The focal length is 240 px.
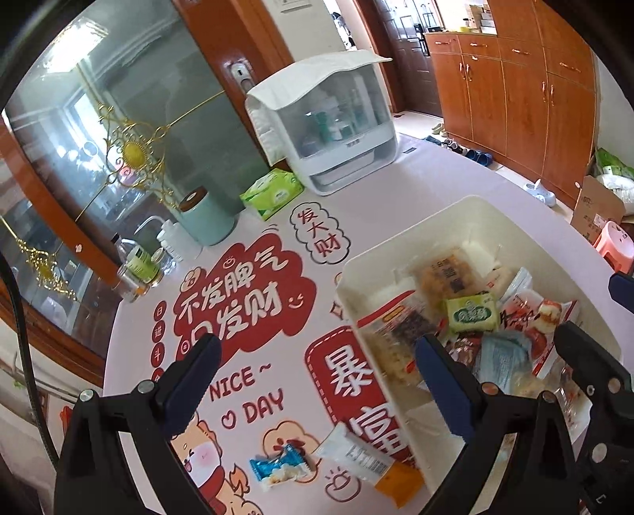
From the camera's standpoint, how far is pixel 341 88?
0.398 m

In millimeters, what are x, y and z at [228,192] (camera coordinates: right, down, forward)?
(-256, -224, 659)

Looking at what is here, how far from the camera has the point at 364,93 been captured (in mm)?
413

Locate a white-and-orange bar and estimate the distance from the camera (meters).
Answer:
(369, 464), 0.194 meters

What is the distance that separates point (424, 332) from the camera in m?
0.235

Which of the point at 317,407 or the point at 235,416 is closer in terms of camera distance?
the point at 317,407

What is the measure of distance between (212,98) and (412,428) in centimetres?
75.1

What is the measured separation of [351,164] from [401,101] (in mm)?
2998

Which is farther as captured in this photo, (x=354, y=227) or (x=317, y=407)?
(x=354, y=227)

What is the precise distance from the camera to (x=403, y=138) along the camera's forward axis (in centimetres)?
61.4

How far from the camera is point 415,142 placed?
57.8 cm

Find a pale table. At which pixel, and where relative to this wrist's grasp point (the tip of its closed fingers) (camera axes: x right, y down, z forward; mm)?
(396,190), offset (172, -199, 347)

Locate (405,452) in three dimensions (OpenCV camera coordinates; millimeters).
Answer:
(101, 206, 202)

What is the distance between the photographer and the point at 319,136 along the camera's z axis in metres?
0.450

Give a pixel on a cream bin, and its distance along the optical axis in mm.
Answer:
(436, 216), 283 mm

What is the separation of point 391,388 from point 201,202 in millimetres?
547

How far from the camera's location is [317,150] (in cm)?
46.0

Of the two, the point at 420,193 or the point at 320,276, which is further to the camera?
the point at 420,193

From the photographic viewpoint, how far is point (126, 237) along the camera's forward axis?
588mm

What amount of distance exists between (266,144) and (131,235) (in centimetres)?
49.8
